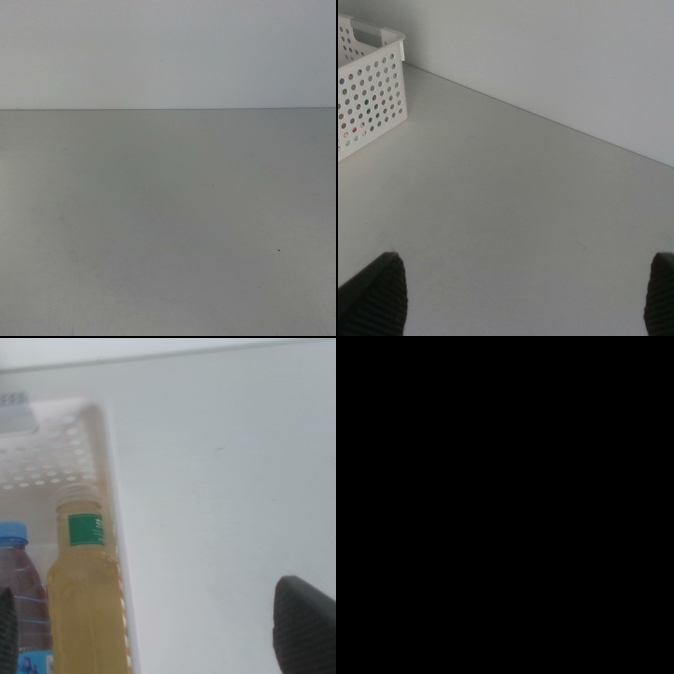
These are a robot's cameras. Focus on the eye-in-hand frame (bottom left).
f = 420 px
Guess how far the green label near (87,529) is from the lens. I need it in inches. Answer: The camera sees the green label near (87,529) at a depth of 13.5 inches.
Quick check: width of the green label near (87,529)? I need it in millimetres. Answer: The breadth of the green label near (87,529) is about 27 millimetres.
